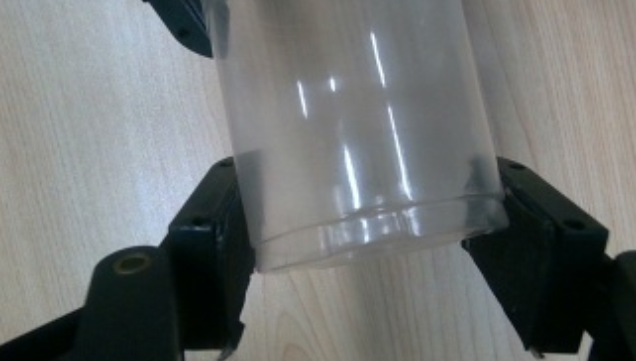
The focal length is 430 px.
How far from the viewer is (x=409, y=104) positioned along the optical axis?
0.073m

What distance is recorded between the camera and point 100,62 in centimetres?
18.6

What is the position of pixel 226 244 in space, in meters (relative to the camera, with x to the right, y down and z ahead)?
(-0.015, 0.011, 0.073)

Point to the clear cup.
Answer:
[353,108]

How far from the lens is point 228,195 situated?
0.266 ft

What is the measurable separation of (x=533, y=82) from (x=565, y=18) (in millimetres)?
33

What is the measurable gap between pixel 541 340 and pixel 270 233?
0.052 metres

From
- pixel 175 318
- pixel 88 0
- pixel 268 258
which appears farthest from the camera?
pixel 88 0

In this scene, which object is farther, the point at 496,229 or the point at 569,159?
the point at 569,159

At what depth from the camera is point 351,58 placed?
0.072 meters

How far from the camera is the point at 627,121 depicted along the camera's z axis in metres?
0.198

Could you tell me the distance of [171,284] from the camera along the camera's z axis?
0.203 ft

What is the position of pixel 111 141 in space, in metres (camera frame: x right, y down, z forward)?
(-0.090, -0.017, 0.189)

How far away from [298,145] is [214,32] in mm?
29

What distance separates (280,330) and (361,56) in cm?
15.6

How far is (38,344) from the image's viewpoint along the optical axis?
63 millimetres

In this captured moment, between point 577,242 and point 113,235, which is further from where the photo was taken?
point 113,235

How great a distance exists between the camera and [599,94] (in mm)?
196
